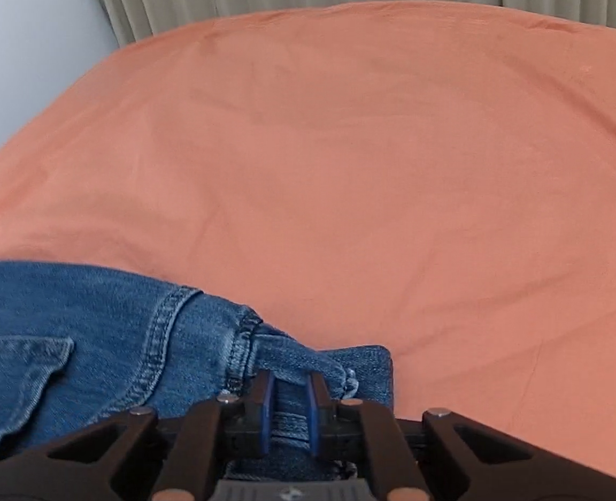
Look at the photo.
Please tell me the depth of pixel 358,47 as seen from the camera. (in mm) A rough figure will do. Answer in a sentence.

It's about 501mm away.

What depth does the camera see pixel 432,431 at in mm? A rough figure will do. Tell me briefly.

80mm, roughly.

Which one's further back, pixel 289,237 or pixel 485,1? Answer in a sentence.

I'd go with pixel 485,1.

Depth estimate for pixel 160,206, please. (in mm) A rough figure will do. Tell me briefly.

Approximately 301mm.

What is the depth value of pixel 378,481 in mm? A rough figure will do. Tell me briefly.

Around 59mm.

How far do you reckon pixel 160,206 is from pixel 485,1 in mm? A rough figure will do. Tell me briefly.

About 1192mm apart.

What's the z-distance of pixel 386,258 from the camera in mm? A rough figure will do. Tell me briefly.

Estimated at 229mm.

